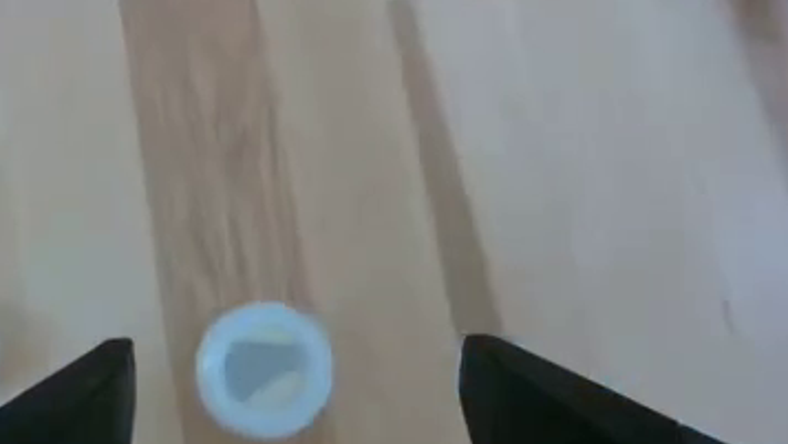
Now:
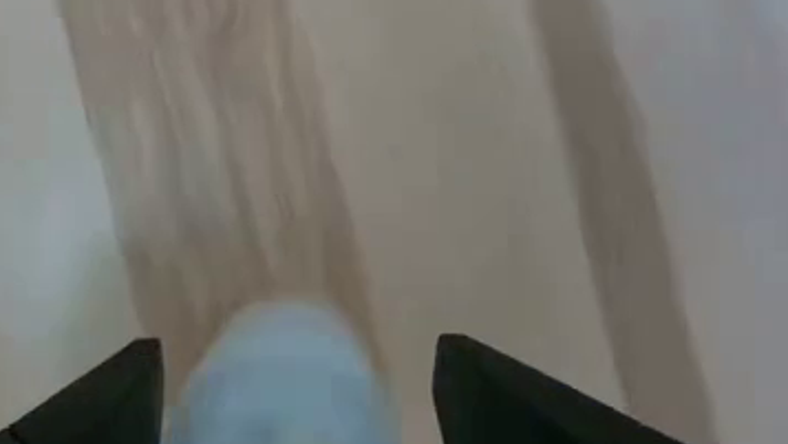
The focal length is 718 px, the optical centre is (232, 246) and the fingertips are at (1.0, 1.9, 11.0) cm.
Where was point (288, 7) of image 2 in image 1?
[278, 140]
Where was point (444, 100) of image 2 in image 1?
[368, 206]
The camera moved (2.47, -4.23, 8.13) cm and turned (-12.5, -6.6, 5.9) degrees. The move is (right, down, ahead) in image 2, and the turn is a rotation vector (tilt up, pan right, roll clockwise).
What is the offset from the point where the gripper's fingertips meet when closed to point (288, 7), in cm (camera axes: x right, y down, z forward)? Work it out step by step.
Match in image 1: (278, 140)
Lens distortion: small
Without the rotation = (278, 140) rotated by (12.5, 6.6, -5.9) degrees = (347, -40)
Parallax in x = 347 − 288 = 59 px
Pixels from centre = 347 − 232 = 115 px
Depth = (focal length × move right − pixels from centre × move ahead) / parallax = (718 × 2.47 − 115 × 8.13) / 59 = (1773.46 − 934.95) / 59 = 838.51 / 59 = 14.2 cm
Right of the camera = (x − centre x) × depth / focal length = (288 − 232) × 14.2 / 718 = 1.1 cm
Down from the camera = (y − centre y) × depth / focal length = (7 − 246) × 14.2 / 718 = -4.7 cm
From the fingertips = (right, down, depth) − fingertips = (1.1, -4.7, 14.2) − (1.0, 1.9, 11.0) = (0.1, -6.6, 3.2) cm
Between the fingers? no
